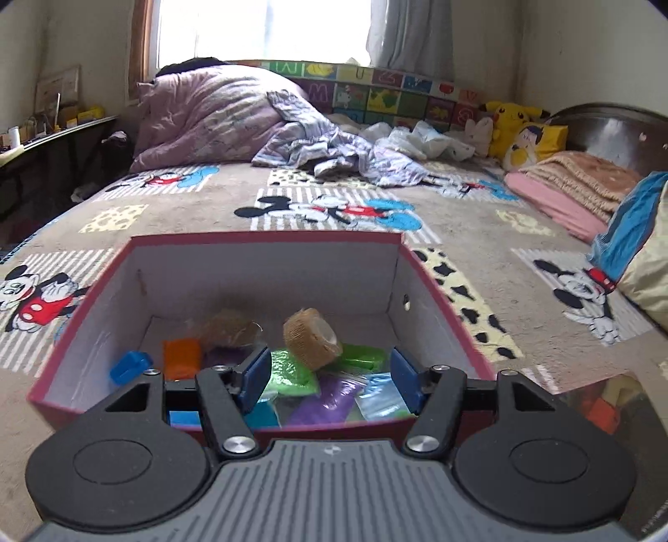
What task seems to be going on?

Putting small items into or taking them from a box

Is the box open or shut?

Open

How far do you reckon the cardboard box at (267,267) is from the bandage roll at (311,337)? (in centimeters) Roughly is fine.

10

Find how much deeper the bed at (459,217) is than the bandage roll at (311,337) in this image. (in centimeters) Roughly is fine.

42

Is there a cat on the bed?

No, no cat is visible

